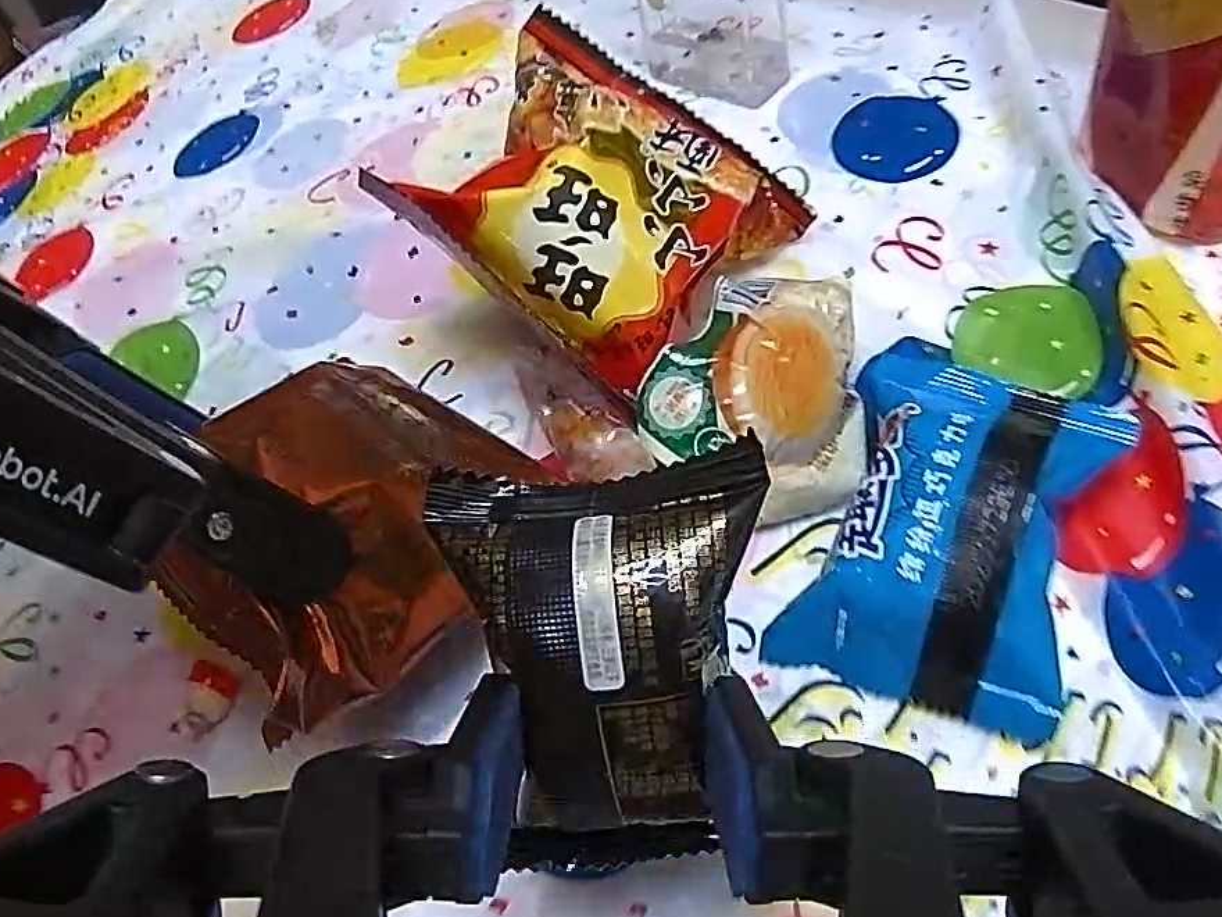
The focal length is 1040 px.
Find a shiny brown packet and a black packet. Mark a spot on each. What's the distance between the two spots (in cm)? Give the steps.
Shiny brown packet: pixel (347, 438), depth ≈ 20.7 cm
Black packet: pixel (595, 589), depth ≈ 14.3 cm
Difference across the image ≈ 5.6 cm
Depth difference = 20.7 - 14.3 = 6.4 cm
Distance = √(difference across the image² + depth difference²) = √(5.6² + 6.4²) = 8.5 cm
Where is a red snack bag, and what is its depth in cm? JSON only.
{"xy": [610, 200], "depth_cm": 25.5}
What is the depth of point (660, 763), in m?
0.14
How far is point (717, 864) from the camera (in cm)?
20.6
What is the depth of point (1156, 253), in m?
0.27
